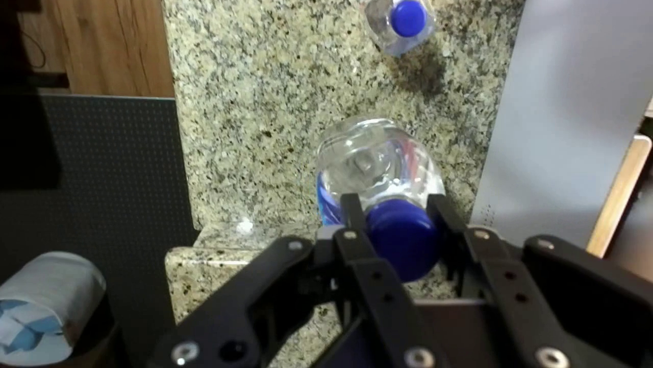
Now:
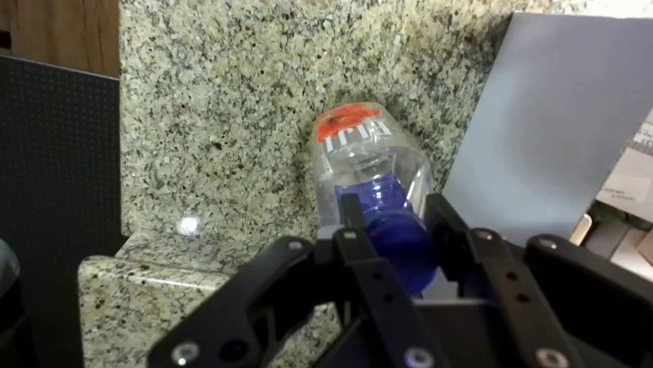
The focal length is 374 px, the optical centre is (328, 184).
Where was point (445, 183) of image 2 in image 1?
[490, 137]
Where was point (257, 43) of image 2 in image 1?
[290, 30]
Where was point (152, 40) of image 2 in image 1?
[197, 46]
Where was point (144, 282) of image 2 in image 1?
[222, 265]
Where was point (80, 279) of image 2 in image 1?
[168, 268]
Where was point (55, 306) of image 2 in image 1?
[140, 315]
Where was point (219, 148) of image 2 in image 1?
[269, 136]
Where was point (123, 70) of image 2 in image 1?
[176, 79]
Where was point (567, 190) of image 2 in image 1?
[616, 107]
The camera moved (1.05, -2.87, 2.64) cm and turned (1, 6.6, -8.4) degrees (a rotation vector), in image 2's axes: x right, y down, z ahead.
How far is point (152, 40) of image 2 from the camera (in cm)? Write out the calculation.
Same point in image 1: (197, 46)
Lens distortion: small
Corrected for the turn = (197, 46) rotated by (-1, -6.6, 8.4) degrees = (170, 26)
Parallax in x = 170 − 152 = 18 px
Pixels from centre = 170 − 328 = -158 px
Depth = (focal length × move right − pixels from centre × move ahead) / parallax = (374 × 1.05 − (-158) × 2.64) / 18 = (392.7 − (-417.12)) / 18 = 809.82 / 18 = 45.0 cm
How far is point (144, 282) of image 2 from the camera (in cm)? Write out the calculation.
Same point in image 1: (222, 265)
Lens distortion: small
Corrected for the turn = (222, 265) rotated by (-1, -6.6, 8.4) degrees = (161, 255)
Parallax in y = 255 − 282 = -27 px
Pixels from centre = 255 − 184 = 71 px
Depth = (focal length × move down − pixels from centre × move ahead) / parallax = (374 × (-2.87) − 71 × 2.64) / (-27) = (-1073.38 − 187.44) / (-27) = -1260.82 / (-27) = 46.7 cm
